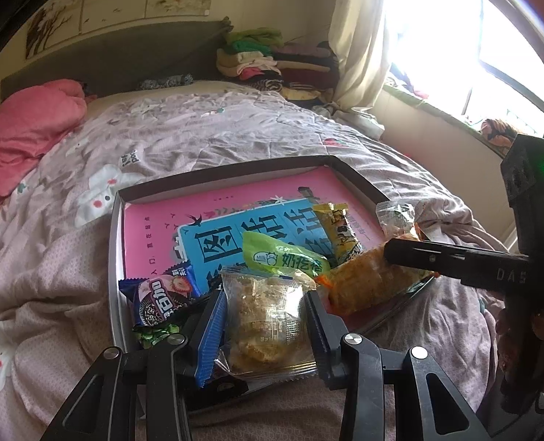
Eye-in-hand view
Checking the spot at [159, 225] against the spot at [268, 205], the one with less depth is the spot at [159, 225].
In this image, the depth of the spot at [221, 390] is roughly 9.9 cm.
From the lens, the spot at [309, 363] is about 9.9 cm away.
Comparing the spot at [344, 168] and the spot at [163, 362], the smaller distance from the camera belongs to the spot at [163, 362].
From the viewpoint of this photo, the spot at [307, 262] is 17.8 cm away.
